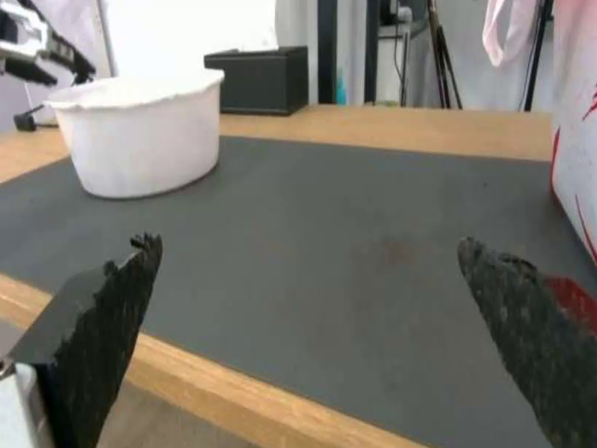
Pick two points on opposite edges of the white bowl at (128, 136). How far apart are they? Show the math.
Physical size ≈ 18.6 cm
Edge pixels: (66, 143), (218, 127)
Size in pixels = √((218 - 66)² + (143 - 127)²) = 153 px
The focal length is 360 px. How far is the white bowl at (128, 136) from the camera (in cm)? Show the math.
Depth = focal length · physical size / size in pixels = 360 · 18.6 / 153 = 43.8 cm
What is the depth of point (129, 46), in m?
1.029
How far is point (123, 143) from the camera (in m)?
0.412
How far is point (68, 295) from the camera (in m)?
0.089
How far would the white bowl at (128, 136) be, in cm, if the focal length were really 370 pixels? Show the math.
Depth = focal length · physical size / size in pixels = 370 · 18.6 / 153 = 45.0 cm
